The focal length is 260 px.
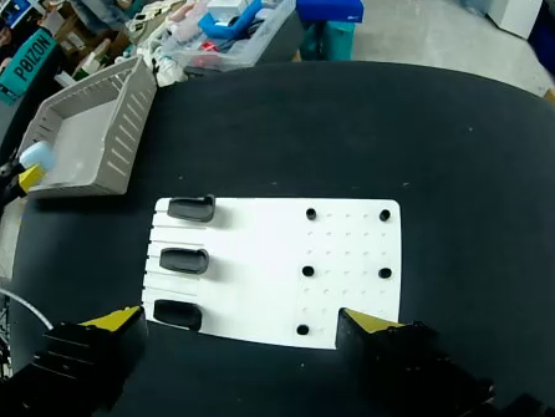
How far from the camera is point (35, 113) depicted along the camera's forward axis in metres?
0.757

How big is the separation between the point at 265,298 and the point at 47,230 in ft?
1.461

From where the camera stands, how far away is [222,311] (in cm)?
26.7

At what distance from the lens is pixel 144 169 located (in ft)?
1.169

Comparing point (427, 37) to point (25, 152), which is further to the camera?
point (427, 37)

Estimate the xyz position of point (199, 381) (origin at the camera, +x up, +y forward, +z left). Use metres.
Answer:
(-0.205, 0.251, 0.085)

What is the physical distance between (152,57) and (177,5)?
0.364 metres

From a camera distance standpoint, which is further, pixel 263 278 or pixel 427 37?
pixel 427 37

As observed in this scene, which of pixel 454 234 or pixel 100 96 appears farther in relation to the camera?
pixel 100 96

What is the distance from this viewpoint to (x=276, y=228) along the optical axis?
28.5cm

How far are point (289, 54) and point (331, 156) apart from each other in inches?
20.77

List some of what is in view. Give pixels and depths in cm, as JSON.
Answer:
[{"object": "box", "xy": [93, 127], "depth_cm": 42.0}, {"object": "white board", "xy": [336, 245], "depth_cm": 26.9}, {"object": "case", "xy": [35, 157], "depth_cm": 23.4}]

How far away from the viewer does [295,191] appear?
30.5 cm

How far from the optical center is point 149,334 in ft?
0.907

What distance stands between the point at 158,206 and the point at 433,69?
470 mm

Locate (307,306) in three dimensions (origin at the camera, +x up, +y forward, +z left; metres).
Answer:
(-0.100, 0.255, -0.033)

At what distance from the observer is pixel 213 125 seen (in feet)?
1.171

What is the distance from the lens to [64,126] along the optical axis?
0.454m
